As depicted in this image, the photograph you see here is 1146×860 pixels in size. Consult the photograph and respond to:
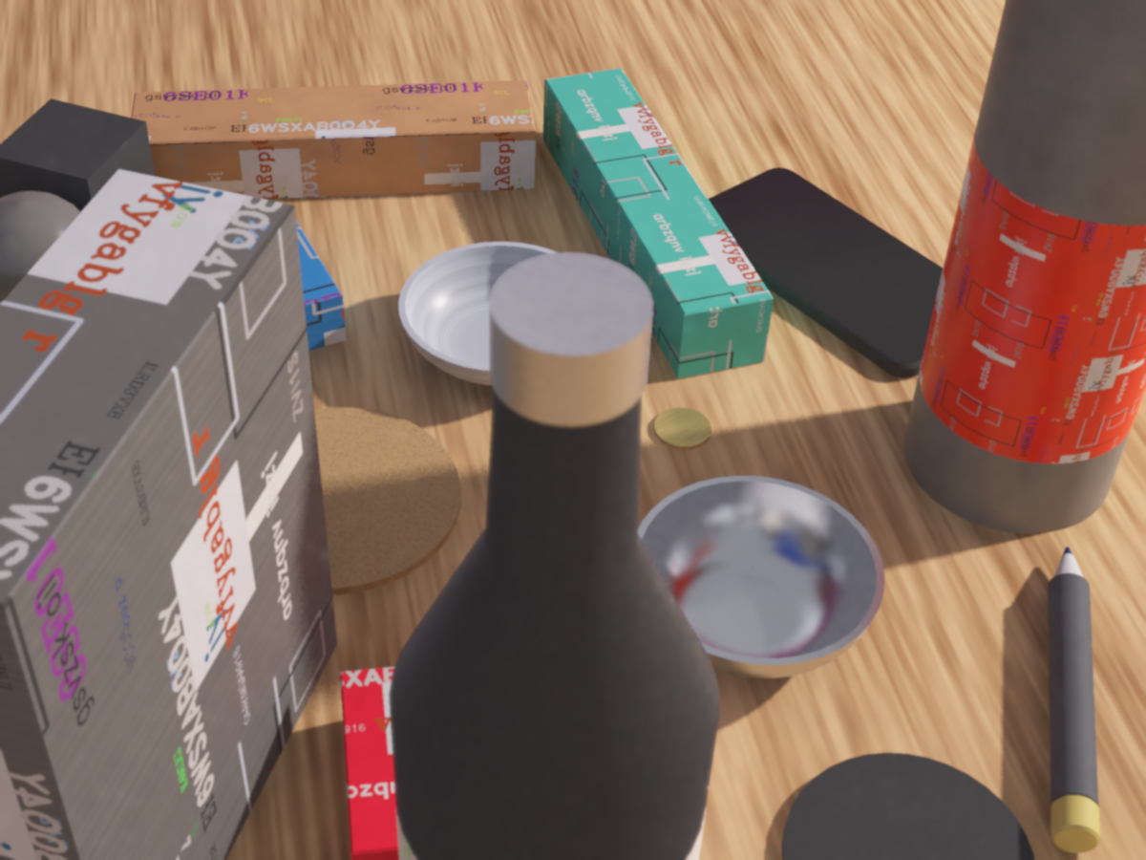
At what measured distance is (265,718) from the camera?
22.38 inches

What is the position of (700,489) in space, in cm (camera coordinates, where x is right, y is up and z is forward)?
(5.0, -2.3, 65.7)

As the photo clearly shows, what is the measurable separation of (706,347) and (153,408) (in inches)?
13.90

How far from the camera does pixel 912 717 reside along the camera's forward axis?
616mm

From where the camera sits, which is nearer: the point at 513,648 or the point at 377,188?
the point at 513,648

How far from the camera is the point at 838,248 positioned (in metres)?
0.81

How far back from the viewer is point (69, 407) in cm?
42.6

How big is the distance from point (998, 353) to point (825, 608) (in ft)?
0.38

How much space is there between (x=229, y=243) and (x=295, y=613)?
15.2 cm

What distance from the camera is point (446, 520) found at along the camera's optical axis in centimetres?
67.5

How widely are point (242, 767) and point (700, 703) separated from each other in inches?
9.33

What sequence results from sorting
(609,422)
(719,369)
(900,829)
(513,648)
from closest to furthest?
(609,422) < (513,648) < (900,829) < (719,369)

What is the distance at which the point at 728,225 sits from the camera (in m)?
0.82

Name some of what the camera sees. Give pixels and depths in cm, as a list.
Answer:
- bowl [766, 572]: 66.0 cm
- phone [835, 266]: 80.0 cm

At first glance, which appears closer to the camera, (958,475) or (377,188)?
(958,475)

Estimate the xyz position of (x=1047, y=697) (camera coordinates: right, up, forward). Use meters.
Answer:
(0.177, -0.099, 0.625)

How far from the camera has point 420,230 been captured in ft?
2.70

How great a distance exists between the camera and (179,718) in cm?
49.3
